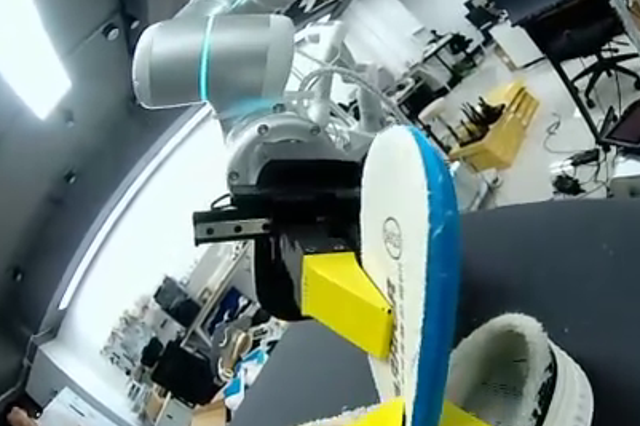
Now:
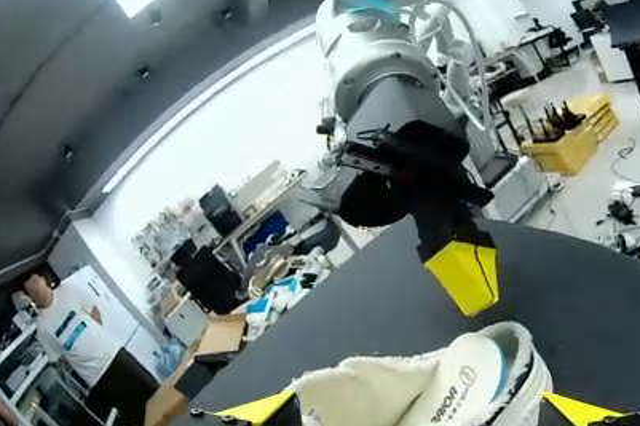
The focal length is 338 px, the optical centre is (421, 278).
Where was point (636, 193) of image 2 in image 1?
[575, 163]
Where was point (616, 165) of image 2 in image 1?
[548, 142]
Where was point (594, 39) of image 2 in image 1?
[494, 31]
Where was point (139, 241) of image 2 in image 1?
[108, 352]
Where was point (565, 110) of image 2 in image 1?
[483, 106]
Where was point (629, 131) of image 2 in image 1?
[551, 107]
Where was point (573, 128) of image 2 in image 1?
[496, 121]
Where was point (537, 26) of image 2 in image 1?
[436, 37]
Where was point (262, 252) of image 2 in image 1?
[222, 331]
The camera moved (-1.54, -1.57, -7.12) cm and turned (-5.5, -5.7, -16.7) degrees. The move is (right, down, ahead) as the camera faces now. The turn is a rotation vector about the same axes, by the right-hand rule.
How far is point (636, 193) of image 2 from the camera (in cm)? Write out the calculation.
Same point in image 1: (575, 163)
Lens distortion: too large to triangulate
Estimated depth ≈ 149.8 cm
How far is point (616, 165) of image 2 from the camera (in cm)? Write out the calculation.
Same point in image 1: (548, 142)
Lens distortion: too large to triangulate
Estimated depth ≈ 182.8 cm
